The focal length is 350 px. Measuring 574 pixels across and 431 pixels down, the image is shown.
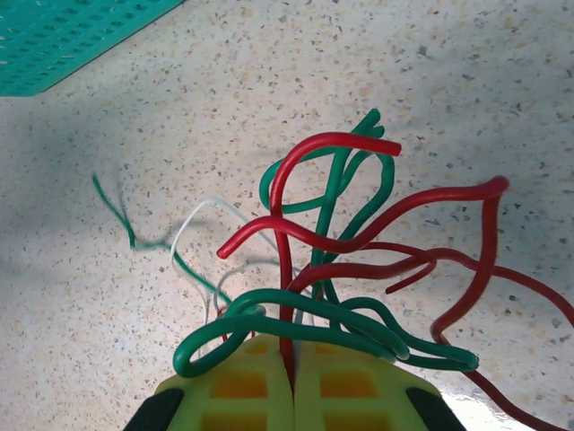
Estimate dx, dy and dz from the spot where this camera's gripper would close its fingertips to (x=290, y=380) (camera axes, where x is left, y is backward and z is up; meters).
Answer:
(0.001, 0.026, 0.004)

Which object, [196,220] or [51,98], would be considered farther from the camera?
[51,98]

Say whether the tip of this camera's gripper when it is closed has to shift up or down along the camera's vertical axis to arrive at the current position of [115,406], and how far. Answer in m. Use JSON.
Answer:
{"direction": "down", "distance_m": 0.095}

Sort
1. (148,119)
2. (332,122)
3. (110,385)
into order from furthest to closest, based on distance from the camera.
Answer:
(110,385) > (148,119) > (332,122)

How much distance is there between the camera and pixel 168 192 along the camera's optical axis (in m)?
0.212

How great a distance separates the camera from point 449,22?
134mm

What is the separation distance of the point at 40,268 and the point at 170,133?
183mm

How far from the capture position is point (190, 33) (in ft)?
0.661

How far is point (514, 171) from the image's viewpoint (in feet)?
0.406

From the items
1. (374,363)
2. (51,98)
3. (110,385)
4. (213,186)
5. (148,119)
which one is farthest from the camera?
(51,98)

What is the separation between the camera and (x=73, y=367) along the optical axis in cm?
26.7

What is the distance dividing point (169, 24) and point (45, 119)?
5.99 inches

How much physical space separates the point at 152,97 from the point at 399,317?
190 millimetres

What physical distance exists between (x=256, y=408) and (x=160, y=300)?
176 mm

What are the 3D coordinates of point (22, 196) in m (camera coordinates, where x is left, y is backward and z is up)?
(0.233, -0.305, 0.020)

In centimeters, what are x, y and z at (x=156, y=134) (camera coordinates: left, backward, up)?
(8.2, -21.7, 5.3)

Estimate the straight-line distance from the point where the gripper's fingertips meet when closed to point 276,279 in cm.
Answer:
8.2

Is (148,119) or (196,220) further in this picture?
(148,119)

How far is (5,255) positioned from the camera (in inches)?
12.66

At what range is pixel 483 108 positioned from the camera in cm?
12.8

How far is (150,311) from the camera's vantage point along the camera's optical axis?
0.222 meters

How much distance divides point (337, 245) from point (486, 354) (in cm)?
8.9

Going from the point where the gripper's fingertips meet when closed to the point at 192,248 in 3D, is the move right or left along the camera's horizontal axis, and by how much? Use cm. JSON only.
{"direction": "left", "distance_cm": 5.7}

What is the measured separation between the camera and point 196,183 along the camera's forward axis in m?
0.200

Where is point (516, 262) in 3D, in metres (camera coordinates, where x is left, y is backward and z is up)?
(-0.081, -0.124, -0.015)

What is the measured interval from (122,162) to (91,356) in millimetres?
143

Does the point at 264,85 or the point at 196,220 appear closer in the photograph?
the point at 264,85
